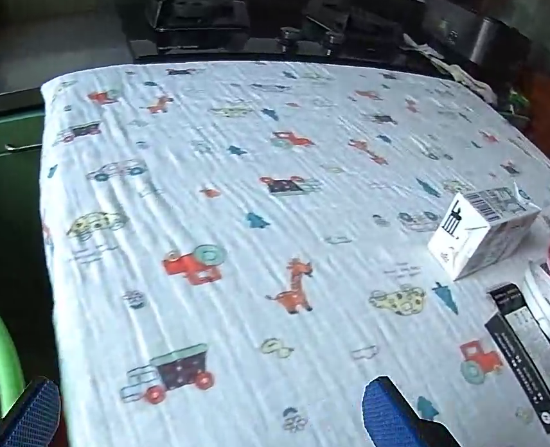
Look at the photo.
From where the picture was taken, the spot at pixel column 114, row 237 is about 11 inches away.
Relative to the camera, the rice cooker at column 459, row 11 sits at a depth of 35 inches.
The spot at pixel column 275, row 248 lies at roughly 12 inches from the camera.
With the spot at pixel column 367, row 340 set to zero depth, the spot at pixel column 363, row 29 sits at 25 inches.
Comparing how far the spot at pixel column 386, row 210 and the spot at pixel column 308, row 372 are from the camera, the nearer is the spot at pixel column 308, row 372.
